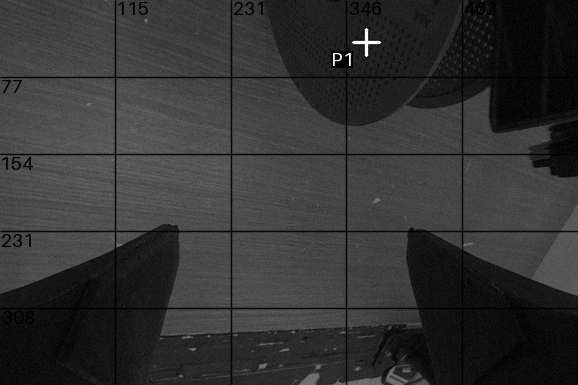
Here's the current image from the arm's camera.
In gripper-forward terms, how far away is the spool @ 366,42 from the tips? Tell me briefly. The spool @ 366,42: 11.1 centimetres.
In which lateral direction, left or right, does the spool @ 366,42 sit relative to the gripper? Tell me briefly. Looks like right.
